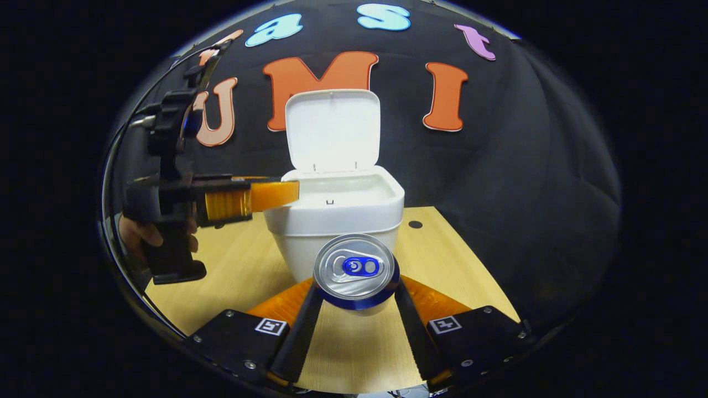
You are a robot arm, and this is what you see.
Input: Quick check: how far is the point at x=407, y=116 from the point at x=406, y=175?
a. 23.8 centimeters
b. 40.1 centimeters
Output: a. 23.8 centimeters
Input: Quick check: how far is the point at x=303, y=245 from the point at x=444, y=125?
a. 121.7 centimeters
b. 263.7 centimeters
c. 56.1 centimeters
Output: c. 56.1 centimeters
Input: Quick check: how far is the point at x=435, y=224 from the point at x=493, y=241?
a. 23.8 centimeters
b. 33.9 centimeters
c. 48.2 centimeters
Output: b. 33.9 centimeters
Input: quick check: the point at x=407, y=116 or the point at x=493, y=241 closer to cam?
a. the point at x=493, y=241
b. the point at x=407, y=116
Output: b. the point at x=407, y=116
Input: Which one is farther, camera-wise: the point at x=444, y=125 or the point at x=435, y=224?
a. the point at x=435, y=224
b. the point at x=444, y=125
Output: a. the point at x=435, y=224
